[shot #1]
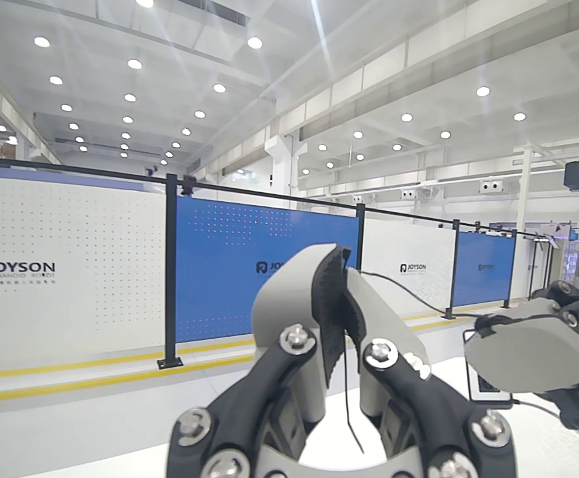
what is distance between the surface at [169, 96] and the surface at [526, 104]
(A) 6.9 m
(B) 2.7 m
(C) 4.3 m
A
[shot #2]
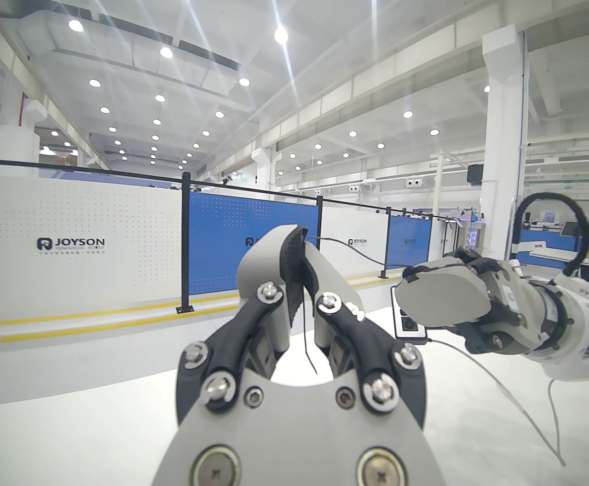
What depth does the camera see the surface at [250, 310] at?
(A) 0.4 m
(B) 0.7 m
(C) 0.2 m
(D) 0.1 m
D
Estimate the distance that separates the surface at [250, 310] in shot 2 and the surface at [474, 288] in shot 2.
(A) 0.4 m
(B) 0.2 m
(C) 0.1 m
B
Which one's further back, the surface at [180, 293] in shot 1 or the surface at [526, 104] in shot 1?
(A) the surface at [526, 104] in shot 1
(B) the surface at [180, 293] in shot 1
A
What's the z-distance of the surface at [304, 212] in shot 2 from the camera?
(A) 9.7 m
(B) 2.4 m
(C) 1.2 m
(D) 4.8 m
B
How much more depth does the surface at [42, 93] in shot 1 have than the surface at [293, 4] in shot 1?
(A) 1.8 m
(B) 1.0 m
A
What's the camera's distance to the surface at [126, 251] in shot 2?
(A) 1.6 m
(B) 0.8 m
A
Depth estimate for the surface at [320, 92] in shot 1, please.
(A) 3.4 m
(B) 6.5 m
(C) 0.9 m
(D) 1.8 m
B
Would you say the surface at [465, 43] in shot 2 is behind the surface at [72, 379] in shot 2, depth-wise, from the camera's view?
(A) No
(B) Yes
B
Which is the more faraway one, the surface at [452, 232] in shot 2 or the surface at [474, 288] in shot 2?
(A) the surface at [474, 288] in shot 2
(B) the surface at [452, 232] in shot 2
B
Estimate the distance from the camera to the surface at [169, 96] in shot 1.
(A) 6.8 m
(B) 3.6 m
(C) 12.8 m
A
